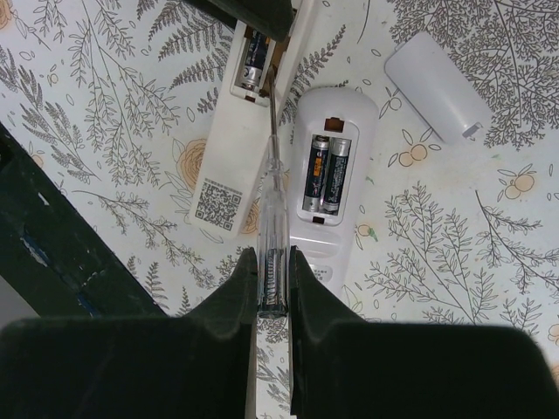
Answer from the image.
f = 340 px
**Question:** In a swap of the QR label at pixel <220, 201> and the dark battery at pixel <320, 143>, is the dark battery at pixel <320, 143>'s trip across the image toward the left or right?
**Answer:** Left

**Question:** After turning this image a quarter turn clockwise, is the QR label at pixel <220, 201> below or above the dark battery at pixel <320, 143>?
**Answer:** Above

